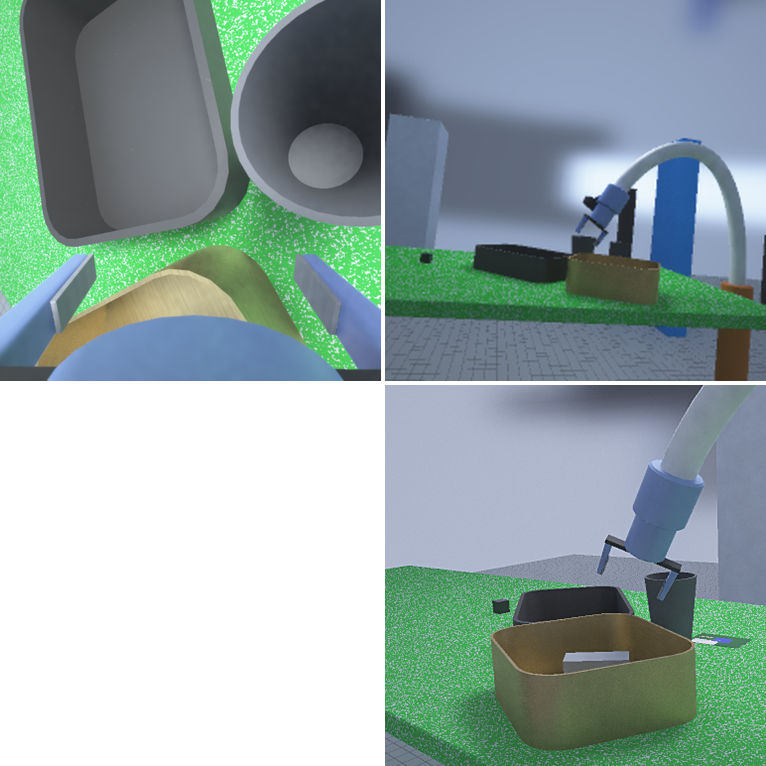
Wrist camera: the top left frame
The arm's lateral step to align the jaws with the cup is 8.0 cm right.
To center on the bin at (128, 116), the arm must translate left.
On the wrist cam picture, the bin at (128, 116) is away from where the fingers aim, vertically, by 6.7 cm up.
